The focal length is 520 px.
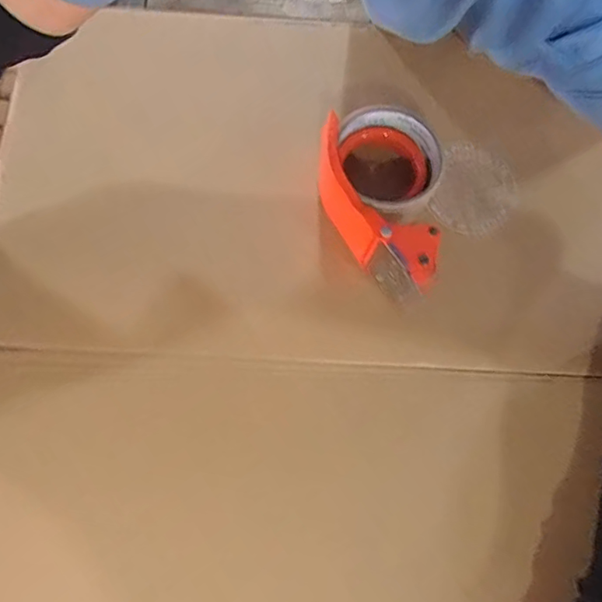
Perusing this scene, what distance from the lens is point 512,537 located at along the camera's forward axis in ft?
1.21

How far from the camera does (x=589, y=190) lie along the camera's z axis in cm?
43.3

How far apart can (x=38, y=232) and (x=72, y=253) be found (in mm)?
29

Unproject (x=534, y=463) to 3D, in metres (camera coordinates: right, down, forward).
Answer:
(0.176, 0.123, 0.391)

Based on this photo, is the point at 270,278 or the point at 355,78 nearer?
the point at 270,278

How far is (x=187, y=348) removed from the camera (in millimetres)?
388

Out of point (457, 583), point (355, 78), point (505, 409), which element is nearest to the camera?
point (457, 583)

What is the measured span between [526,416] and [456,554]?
0.382 feet

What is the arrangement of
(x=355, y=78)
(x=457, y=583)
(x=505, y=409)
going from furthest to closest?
(x=355, y=78) → (x=505, y=409) → (x=457, y=583)

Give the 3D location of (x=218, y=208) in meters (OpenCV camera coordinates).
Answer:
(-0.067, -0.076, 0.423)

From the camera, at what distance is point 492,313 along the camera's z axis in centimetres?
41.0

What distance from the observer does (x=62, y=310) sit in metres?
0.38

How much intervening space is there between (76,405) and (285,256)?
0.19 m

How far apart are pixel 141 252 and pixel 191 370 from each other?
101 mm

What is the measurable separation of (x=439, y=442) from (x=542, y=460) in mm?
76

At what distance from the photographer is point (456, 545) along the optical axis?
0.38 meters

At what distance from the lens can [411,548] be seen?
1.263ft

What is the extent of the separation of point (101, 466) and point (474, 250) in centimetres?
33.4

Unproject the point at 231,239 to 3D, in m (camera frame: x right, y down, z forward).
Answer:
(-0.056, -0.050, 0.417)

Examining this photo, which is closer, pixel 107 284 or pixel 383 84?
pixel 107 284

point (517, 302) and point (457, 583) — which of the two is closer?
point (457, 583)

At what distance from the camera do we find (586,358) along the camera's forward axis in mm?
403

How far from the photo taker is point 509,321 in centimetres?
40.8
